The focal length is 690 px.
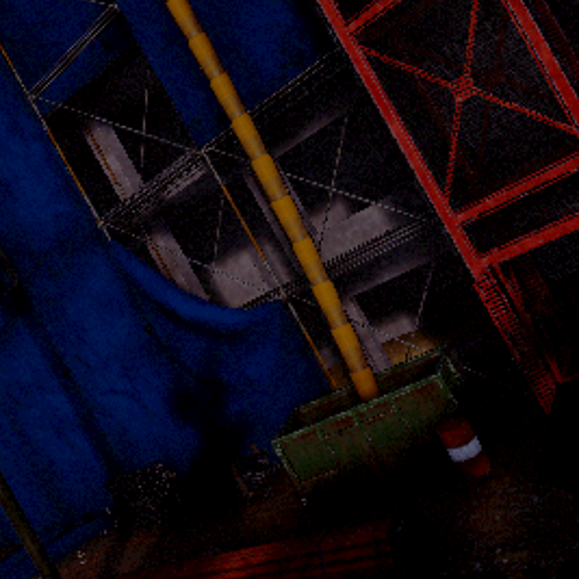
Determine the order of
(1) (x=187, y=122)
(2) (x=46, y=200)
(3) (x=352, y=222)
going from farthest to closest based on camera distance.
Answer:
(2) (x=46, y=200)
(3) (x=352, y=222)
(1) (x=187, y=122)

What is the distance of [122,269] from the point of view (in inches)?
725

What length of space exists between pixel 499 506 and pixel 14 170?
50.3ft

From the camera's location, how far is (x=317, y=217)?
22289mm

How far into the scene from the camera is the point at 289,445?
46.7 feet

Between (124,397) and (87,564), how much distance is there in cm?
473

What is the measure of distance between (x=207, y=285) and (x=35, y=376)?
6872 mm

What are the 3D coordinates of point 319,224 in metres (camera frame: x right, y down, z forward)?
(0.75, -2.03, 22.33)

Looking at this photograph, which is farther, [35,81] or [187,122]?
[35,81]

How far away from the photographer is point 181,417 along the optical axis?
1931cm

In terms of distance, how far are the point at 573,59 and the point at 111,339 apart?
13.1 metres

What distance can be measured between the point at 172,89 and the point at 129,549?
11799 mm

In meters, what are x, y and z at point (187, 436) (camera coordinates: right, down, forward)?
(-3.02, 4.21, 19.44)

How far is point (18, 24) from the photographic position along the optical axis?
59.5 feet

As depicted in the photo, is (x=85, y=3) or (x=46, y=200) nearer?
(x=85, y=3)

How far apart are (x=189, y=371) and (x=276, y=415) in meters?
2.77

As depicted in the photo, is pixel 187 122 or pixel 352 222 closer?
pixel 187 122

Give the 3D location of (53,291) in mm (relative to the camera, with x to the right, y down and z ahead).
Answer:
(-7216, 76, 20034)

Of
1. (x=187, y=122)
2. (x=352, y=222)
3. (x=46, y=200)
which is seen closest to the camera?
(x=187, y=122)

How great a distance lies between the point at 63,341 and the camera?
20486 millimetres

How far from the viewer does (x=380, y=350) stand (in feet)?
60.3

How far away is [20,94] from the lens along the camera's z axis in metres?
18.2

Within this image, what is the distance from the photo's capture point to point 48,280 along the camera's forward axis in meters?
20.0
